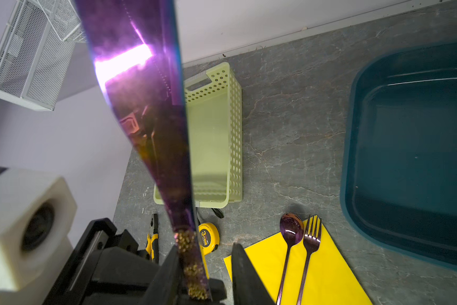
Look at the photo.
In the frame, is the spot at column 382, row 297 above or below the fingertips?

In the frame, the spot at column 382, row 297 is below the fingertips.

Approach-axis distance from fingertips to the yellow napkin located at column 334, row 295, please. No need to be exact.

3 inches ahead.

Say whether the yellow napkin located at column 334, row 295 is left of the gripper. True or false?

false

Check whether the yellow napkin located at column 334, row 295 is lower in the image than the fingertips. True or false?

True.

